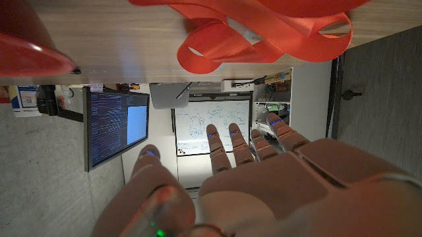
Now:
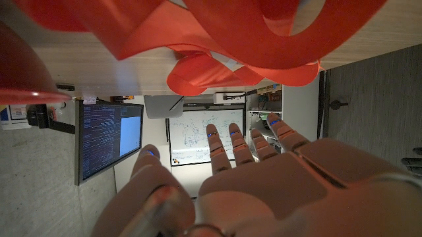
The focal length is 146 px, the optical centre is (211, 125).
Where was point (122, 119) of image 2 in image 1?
[129, 108]
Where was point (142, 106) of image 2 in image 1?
[147, 95]
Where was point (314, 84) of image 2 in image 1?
[326, 73]
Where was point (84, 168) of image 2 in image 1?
[93, 155]
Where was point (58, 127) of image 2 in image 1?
[67, 115]
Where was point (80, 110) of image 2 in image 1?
[88, 97]
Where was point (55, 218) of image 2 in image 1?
[68, 203]
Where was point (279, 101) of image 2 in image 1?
[288, 92]
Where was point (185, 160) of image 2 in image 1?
[191, 151]
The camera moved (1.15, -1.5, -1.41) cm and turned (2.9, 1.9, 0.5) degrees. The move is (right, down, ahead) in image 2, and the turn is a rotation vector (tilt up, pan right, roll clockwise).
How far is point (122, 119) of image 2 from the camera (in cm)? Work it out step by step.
Match in image 1: (129, 108)
Lens distortion: small
Without the rotation = (129, 108) rotated by (-2.9, -1.9, -0.5) degrees = (123, 116)
Parallax in y = 116 - 119 = -3 px, too small to triangulate
Depth by eye ≈ 99.0 cm
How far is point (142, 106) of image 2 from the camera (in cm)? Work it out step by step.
Match in image 1: (147, 95)
Lens distortion: small
Without the rotation = (147, 95) rotated by (-2.9, -1.9, -0.5) degrees = (142, 103)
Parallax in y = 103 - 106 = -3 px, too small to triangulate
Depth by eye ≈ 124.4 cm
